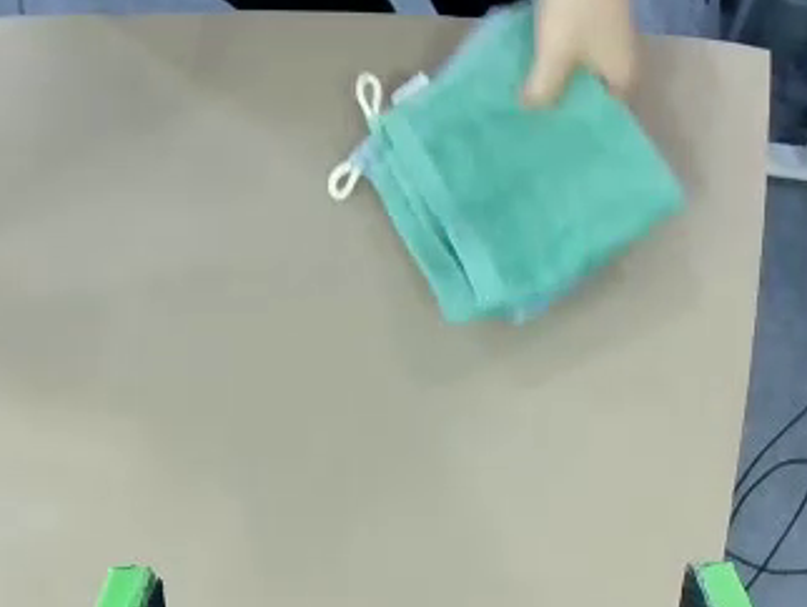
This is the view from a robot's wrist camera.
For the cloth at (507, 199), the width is 18.0 centimetres.
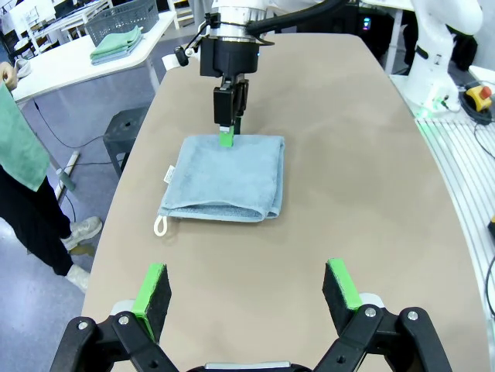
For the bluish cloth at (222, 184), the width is 18.1 centimetres.
